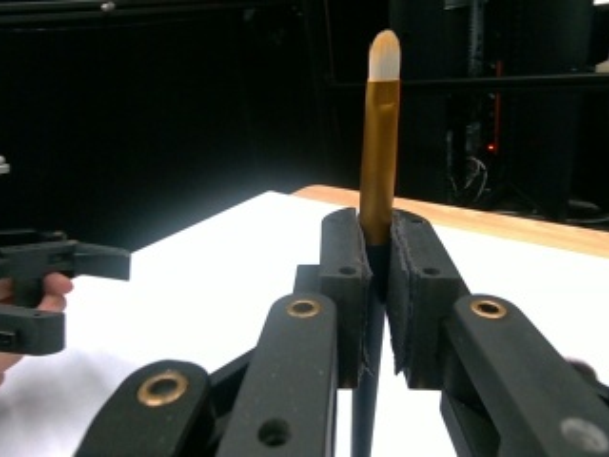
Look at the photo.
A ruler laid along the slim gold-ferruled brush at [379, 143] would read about 0.048m.
